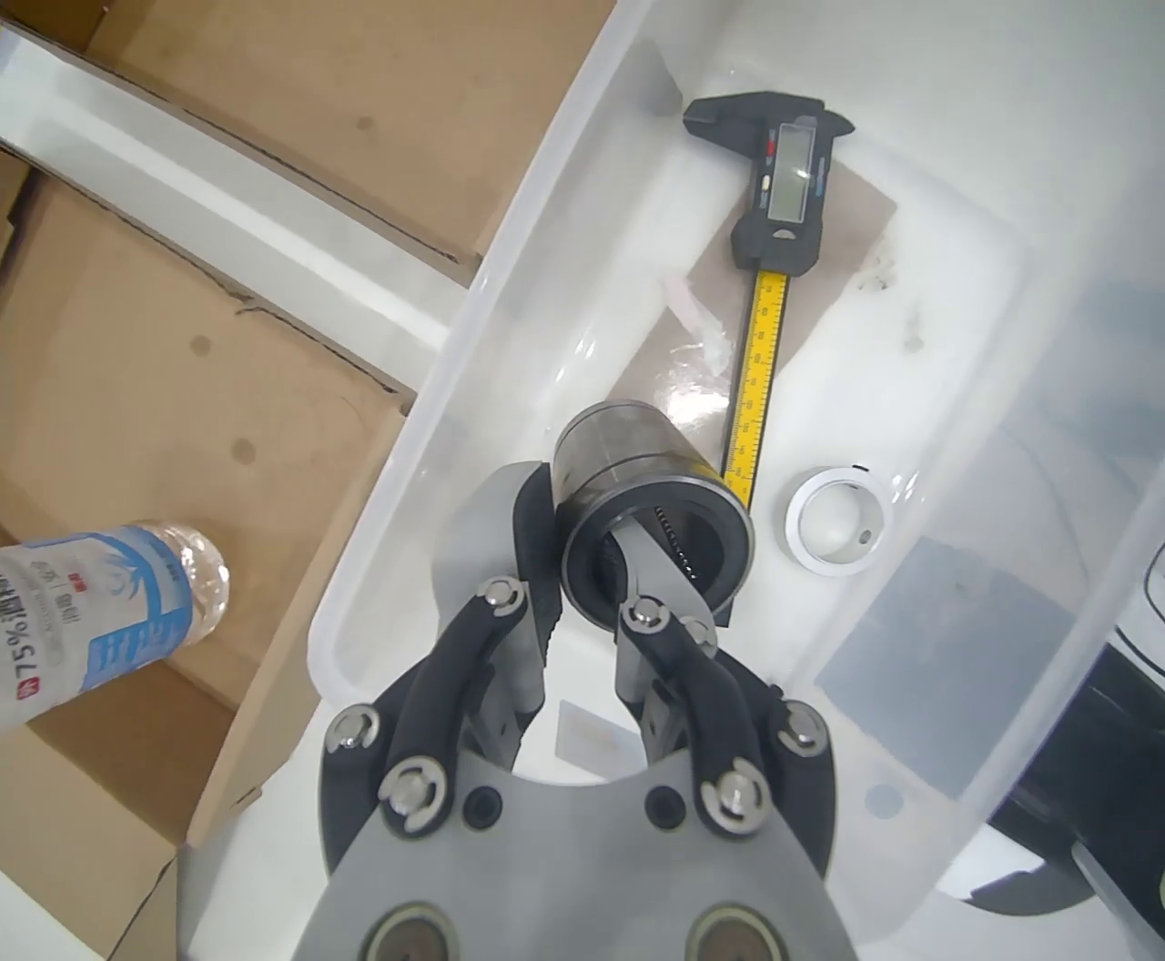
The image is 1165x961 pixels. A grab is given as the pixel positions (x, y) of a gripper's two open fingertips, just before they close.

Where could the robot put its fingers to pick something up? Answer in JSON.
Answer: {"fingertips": [[812, 594], [861, 441]]}

